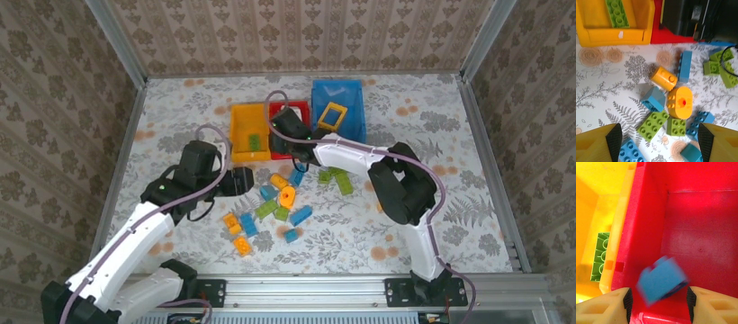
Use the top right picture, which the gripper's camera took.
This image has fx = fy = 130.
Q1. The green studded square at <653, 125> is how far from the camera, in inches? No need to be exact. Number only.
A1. 10

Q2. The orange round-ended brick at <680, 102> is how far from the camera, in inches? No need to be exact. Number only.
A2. 10

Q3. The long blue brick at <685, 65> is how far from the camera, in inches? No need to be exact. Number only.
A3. 11

